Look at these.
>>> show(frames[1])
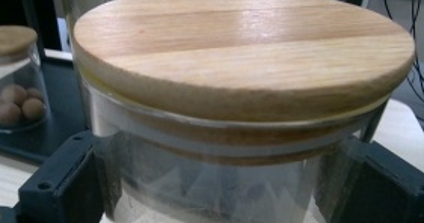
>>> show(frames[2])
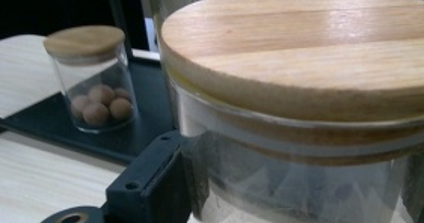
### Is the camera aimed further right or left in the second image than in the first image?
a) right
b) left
b

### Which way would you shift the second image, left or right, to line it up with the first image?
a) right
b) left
b

